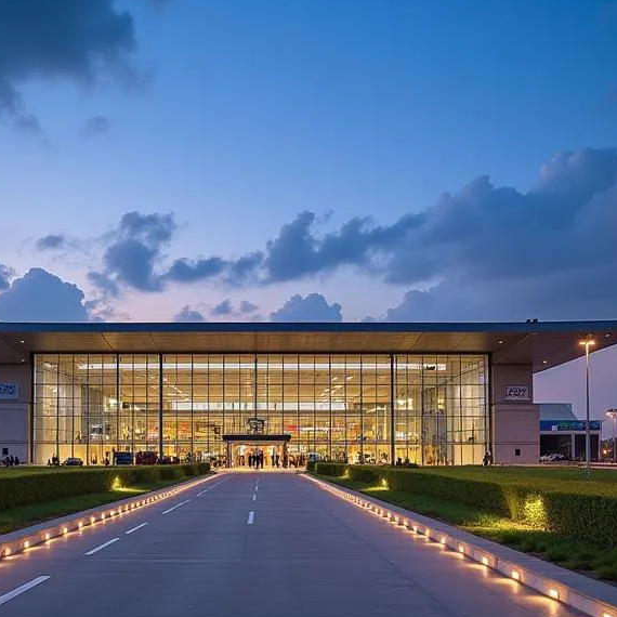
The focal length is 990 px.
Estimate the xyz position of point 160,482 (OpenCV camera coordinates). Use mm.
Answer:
(-8187, 9579, 55259)

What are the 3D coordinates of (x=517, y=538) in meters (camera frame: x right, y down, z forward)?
(4.15, 4.56, 20.48)

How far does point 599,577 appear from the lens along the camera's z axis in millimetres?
15217

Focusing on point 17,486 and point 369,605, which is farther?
point 17,486

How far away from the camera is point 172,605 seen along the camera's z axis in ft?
42.7

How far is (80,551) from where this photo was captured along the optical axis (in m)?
19.9

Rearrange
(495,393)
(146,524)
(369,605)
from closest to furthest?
1. (369,605)
2. (146,524)
3. (495,393)

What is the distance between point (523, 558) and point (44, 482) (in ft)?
68.0

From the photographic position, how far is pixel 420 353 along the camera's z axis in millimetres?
81142

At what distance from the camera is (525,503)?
80.6 ft

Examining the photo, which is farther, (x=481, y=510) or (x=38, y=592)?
(x=481, y=510)

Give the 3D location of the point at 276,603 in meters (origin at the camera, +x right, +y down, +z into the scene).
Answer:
(-0.43, 3.84, 13.29)

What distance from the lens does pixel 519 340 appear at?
237ft

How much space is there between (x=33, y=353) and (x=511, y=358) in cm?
3787

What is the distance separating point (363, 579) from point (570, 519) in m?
6.64

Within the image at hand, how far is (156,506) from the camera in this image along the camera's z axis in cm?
3595

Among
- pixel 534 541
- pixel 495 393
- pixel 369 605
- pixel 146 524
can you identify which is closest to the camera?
pixel 369 605

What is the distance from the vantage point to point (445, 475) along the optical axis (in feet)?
122

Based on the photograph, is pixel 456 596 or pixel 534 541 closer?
pixel 456 596

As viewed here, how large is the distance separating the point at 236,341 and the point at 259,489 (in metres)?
28.2

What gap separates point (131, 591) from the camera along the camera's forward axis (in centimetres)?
1426

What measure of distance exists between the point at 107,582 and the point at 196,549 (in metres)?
5.39

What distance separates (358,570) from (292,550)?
3.60 meters
